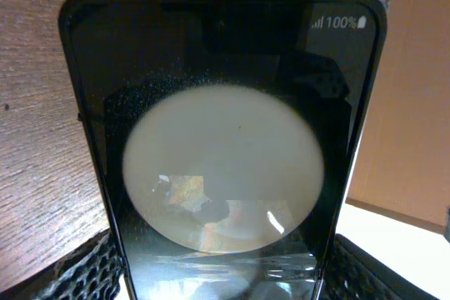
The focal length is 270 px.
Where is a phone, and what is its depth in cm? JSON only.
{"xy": [222, 84], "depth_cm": 6.7}
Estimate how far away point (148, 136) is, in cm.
7.2
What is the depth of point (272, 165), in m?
0.078
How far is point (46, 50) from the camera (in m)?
0.106
